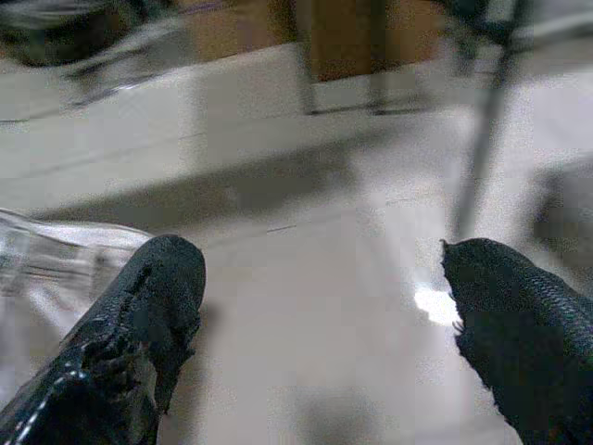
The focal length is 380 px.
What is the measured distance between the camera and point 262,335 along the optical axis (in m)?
0.850

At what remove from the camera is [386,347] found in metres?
0.798

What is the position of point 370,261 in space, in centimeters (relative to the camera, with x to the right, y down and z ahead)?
(19.0, 10.1, 92.0)

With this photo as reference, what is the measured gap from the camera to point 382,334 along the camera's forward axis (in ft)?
2.674

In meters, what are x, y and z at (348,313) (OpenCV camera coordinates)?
(0.127, 0.213, 0.851)

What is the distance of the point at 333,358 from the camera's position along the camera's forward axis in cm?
80.2

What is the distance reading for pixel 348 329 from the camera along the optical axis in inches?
32.74

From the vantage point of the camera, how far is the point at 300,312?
2.845 feet

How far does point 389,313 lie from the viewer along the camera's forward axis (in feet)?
2.751

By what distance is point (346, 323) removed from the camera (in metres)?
0.840

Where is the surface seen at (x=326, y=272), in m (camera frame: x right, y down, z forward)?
(0.081, 0.126, 0.918)

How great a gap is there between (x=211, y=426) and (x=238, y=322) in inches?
8.77

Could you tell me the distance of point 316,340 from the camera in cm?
82.7
